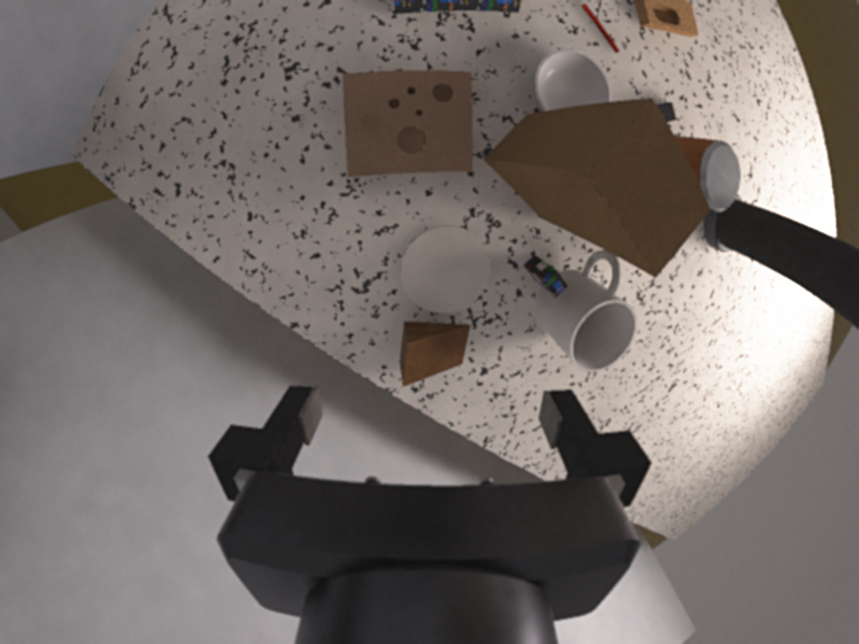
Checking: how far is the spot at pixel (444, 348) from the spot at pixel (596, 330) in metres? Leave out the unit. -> 0.18
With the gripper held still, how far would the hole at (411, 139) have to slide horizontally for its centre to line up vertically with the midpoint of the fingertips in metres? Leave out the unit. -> 0.13
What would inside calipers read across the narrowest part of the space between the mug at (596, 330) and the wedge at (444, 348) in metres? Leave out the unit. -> 0.08
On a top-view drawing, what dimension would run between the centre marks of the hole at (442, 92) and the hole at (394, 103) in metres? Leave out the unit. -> 0.04
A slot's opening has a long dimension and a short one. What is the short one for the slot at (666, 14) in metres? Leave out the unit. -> 0.02
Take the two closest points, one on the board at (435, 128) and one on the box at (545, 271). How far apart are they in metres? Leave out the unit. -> 0.11
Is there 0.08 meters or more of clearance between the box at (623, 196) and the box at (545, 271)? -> No.
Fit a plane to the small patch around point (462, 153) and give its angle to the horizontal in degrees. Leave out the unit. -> 0
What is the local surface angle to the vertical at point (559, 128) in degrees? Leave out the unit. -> 0
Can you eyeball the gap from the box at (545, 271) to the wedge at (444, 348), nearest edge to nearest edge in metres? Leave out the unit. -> 0.08
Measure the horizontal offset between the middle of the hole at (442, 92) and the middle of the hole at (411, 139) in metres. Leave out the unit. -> 0.05
